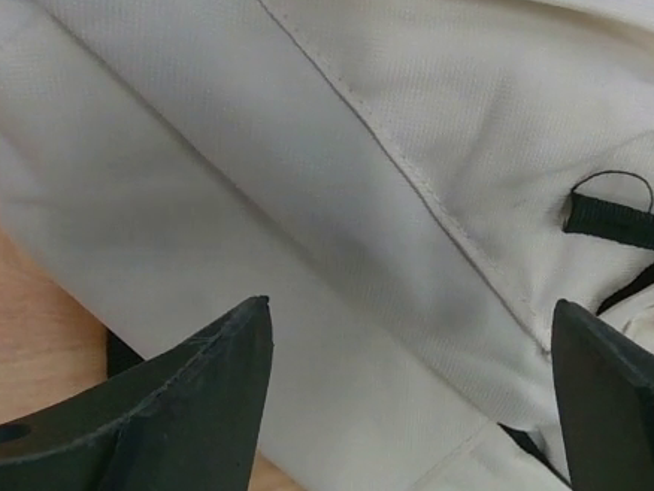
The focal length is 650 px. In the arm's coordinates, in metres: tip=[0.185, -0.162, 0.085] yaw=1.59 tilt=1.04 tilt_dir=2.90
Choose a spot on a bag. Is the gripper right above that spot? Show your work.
Bag: pixel (424, 103)
Going straight down, the gripper lands at: (359, 309)
Gap right in the picture ≈ 0.001 m
Gap up in the picture ≈ 0.048 m
Picture right, in the arm's axes = (cos(yaw), sin(yaw)) = (cos(1.59), sin(1.59)) = (-0.019, 1.000)
Picture up, in the arm's axes = (-sin(yaw), cos(yaw)) = (-1.000, -0.019)
Move = gap right * picture right + gap up * picture up = 0.001 * (-0.019, 1.000) + 0.048 * (-1.000, -0.019) = (-0.048, 0.000) m
Target = tip + move = (0.185, -0.162) + (-0.048, 0.000) = (0.137, -0.162) m
Length of the move = sqrt((-0.048)^2 + 0.000^2) = 0.048 m
Lined up (within 0.02 m)? 0.048 >= 0.02, so no
